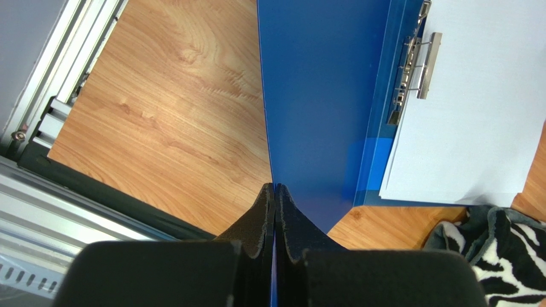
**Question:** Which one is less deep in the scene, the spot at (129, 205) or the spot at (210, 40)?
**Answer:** The spot at (210, 40)

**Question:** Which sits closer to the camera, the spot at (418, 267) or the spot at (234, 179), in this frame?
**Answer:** The spot at (418, 267)

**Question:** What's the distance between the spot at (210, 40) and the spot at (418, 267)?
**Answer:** 0.286 metres

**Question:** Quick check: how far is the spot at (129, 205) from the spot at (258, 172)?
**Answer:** 0.156 metres

